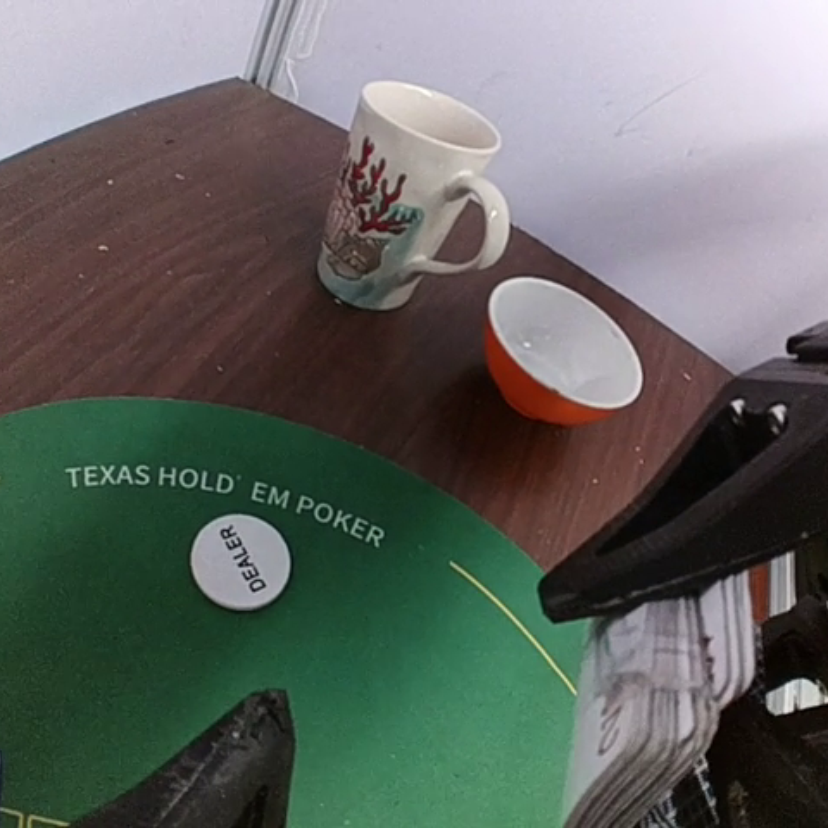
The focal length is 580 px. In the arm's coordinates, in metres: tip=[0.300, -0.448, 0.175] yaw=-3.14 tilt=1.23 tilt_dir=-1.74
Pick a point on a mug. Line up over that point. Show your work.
Mug: at (421, 147)
Spot straight below the gripper: (337, 801)
Offset right in the picture: about -0.039 m, ignoring height (the point only appears right of the landing spot because of the viewpoint)
Offset up in the picture: about 0.289 m
Picture right, in the arm's axes = (cos(yaw), sin(yaw)) = (cos(-3.14), sin(-3.14)) = (-1.000, -0.002)
Picture up, in the arm's axes = (-sin(yaw), cos(yaw)) = (0.002, -1.000)
Move = offset right * picture right + offset up * picture up = -0.039 * (-1.000, -0.002) + 0.289 * (0.002, -1.000) = (0.040, -0.289) m
Target = tip + move = (0.300, -0.448) + (0.040, -0.289) = (0.340, -0.737) m
Length of the move = sqrt(0.040^2 + (-0.289)^2) = 0.292 m
Lined up to begin with (within 0.02 m)? 0.292 >= 0.02, so no
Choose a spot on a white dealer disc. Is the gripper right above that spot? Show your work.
White dealer disc: at (238, 552)
Spot straight below the gripper: (337, 801)
Offset right in the picture: about -0.063 m
Offset up in the picture: about 0.100 m
Picture right, in the arm's axes = (cos(yaw), sin(yaw)) = (cos(-3.14), sin(-3.14)) = (-1.000, -0.002)
Picture up, in the arm's axes = (-sin(yaw), cos(yaw)) = (0.002, -1.000)
Move = offset right * picture right + offset up * picture up = -0.063 * (-1.000, -0.002) + 0.100 * (0.002, -1.000) = (0.063, -0.100) m
Target = tip + move = (0.300, -0.448) + (0.063, -0.100) = (0.363, -0.548) m
Length of the move = sqrt(0.063^2 + (-0.100)^2) = 0.118 m
Lined up (within 0.02 m)? 0.118 >= 0.02, so no
